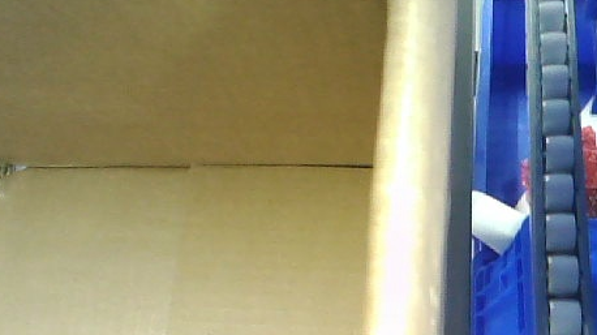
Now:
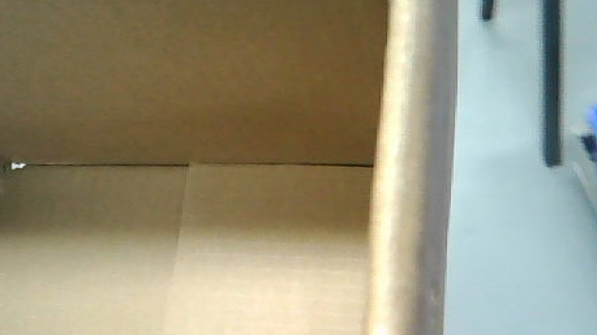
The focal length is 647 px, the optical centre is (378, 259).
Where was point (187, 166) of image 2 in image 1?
[187, 168]
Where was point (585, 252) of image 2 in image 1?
hidden
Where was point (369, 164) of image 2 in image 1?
[369, 165]
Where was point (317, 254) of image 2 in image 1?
[319, 252]
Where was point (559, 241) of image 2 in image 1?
hidden
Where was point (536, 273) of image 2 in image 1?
hidden
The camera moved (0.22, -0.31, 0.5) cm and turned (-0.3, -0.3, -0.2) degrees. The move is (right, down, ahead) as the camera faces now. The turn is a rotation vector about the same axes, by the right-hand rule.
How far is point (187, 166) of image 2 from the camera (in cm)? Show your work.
In image 1: (187, 168)
Lens distortion: small
Corrected for the turn = (187, 168) rotated by (0.3, 0.3, 0.2) degrees = (191, 164)
Parallax in x = 191 - 187 = 4 px, too small to triangulate
Depth by eye ≈ 36.1 cm
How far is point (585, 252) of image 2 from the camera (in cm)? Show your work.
In image 1: hidden, so can't triangulate
Depth by eye ≈ 134.4 cm
